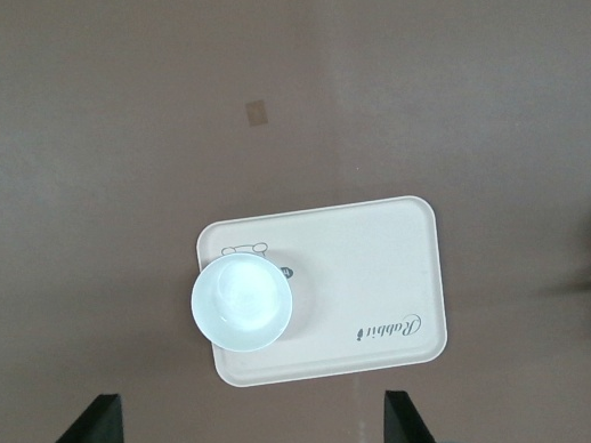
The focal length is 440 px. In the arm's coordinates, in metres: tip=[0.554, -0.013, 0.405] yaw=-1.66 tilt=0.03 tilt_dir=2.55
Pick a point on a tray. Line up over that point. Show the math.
Tray: at (371, 296)
Spot straight below the gripper: (279, 246)
Offset right in the picture ≈ 0.119 m
Offset up in the picture ≈ -0.068 m
Picture right, in the arm's axes = (cos(yaw), sin(yaw)) = (cos(-1.66), sin(-1.66)) = (-0.089, -0.996)
Picture up, in the arm's axes = (-sin(yaw), cos(yaw)) = (0.996, -0.089)
Move = offset right × picture right + offset up × picture up = 0.119 × (-0.089, -0.996) + (-0.068) × (0.996, -0.089) = (-0.078, -0.112) m
New position = tip + move = (0.554, -0.013) + (-0.078, -0.112) = (0.476, -0.125) m
Length of the move = √((-0.078)² + (-0.112)²) = 0.136 m
Already lined up (within 0.02 m)? 0.136 ≥ 0.02, so no
